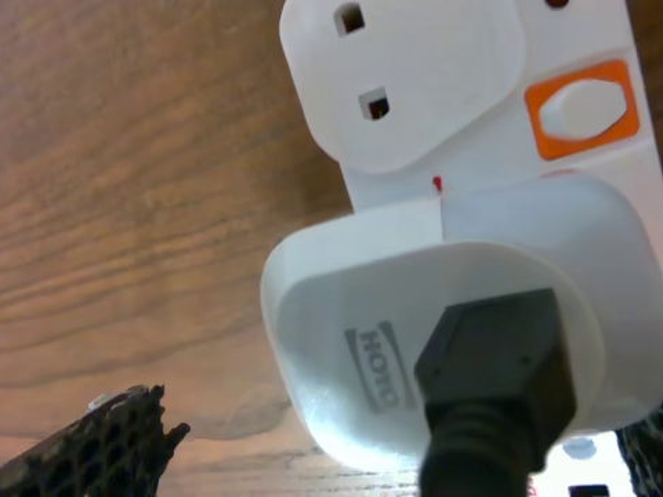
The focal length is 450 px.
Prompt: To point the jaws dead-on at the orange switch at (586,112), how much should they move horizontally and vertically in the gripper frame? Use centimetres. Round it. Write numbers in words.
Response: Right: four centimetres; up: six centimetres

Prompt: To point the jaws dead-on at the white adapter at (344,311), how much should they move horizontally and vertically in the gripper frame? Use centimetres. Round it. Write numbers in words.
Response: Left: zero centimetres; up: three centimetres

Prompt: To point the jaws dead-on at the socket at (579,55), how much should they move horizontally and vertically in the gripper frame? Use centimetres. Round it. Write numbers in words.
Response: Right: four centimetres; up: seven centimetres

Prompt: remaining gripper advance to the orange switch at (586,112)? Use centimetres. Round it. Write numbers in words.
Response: Two centimetres

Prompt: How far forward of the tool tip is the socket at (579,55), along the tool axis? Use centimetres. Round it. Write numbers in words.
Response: Two centimetres

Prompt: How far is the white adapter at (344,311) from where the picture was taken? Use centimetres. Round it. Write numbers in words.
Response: Eight centimetres

